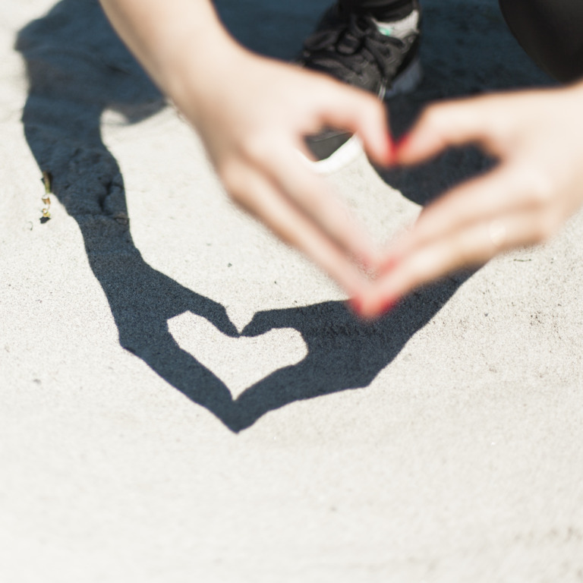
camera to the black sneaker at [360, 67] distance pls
roughly 784 millimetres
